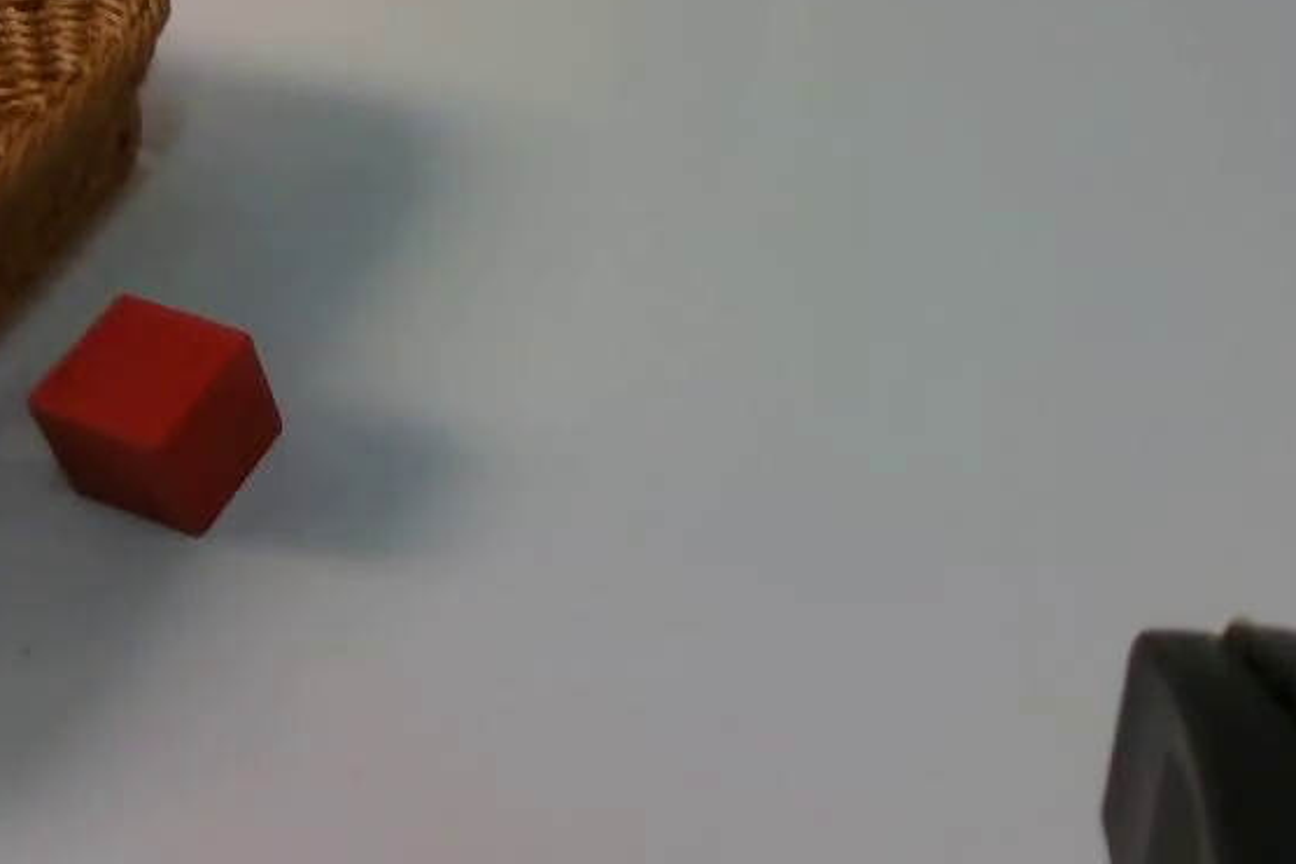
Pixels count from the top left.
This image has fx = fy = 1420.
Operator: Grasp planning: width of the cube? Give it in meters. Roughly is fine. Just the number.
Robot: 0.07
